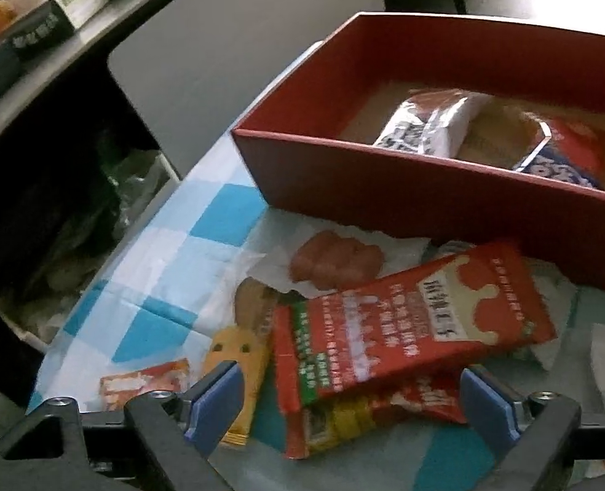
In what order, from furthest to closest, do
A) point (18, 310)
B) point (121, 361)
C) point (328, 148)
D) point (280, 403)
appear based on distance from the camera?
1. point (18, 310)
2. point (121, 361)
3. point (328, 148)
4. point (280, 403)

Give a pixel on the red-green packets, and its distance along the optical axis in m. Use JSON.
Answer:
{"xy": [404, 329], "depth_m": 0.210}

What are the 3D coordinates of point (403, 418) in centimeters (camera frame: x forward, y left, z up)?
(20.9, -4.8, -8.4)

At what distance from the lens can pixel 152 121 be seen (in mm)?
493

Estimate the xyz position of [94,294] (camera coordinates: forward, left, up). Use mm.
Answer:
(358, 176, -39)

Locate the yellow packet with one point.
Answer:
(240, 361)

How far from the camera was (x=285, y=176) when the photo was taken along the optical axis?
0.980ft

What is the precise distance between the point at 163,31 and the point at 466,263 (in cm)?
43.0

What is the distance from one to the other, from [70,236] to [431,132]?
41.8 cm

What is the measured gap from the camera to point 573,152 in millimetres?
251

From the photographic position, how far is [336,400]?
0.684ft

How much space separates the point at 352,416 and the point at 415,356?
41mm

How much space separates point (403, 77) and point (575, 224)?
24.4cm

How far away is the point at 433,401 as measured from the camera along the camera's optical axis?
0.651 feet

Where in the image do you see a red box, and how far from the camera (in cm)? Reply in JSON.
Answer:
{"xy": [479, 200], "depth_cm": 22.0}

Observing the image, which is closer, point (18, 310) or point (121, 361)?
point (121, 361)

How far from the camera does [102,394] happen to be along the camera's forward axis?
0.273m

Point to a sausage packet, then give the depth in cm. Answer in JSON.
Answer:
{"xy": [334, 260], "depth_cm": 26.8}

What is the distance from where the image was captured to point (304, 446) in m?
0.211

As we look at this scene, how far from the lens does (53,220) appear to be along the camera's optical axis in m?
0.504

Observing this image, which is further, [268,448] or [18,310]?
[18,310]
